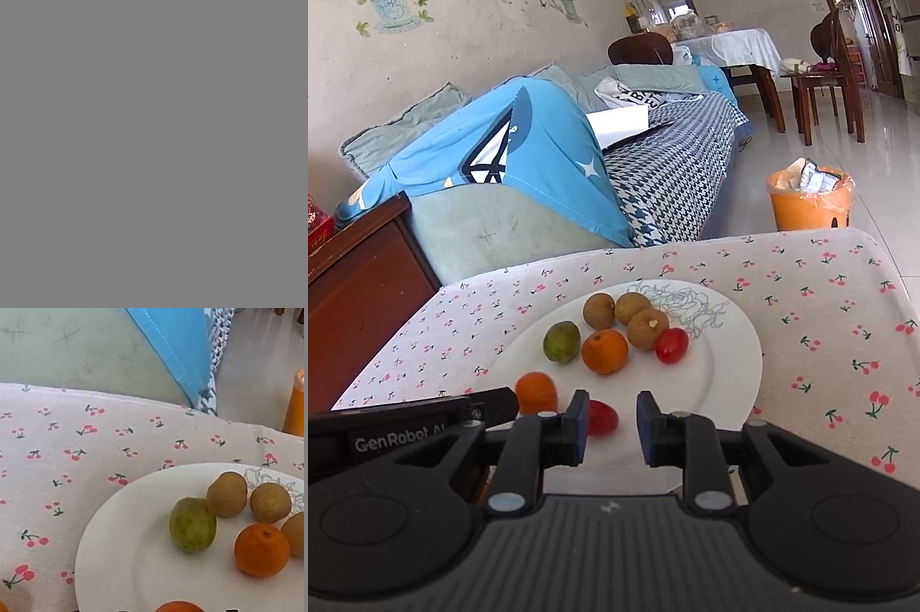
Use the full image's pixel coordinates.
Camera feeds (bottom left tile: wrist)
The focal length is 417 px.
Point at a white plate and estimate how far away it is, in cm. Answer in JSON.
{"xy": [123, 571], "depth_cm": 21.8}
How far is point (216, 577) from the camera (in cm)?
23.2
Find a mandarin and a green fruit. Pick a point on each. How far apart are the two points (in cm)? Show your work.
Mandarin: pixel (260, 549), depth ≈ 22.6 cm
Green fruit: pixel (191, 524), depth ≈ 23.2 cm
Gap in the image plane ≈ 4.1 cm
Depth gap = 23.2 - 22.6 = 0.6 cm
Distance = √(gap in the image plane² + depth gap²) = √(4.1² + 0.6²) = 4.1 cm
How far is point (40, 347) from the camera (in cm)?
33.4
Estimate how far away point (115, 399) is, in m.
0.358
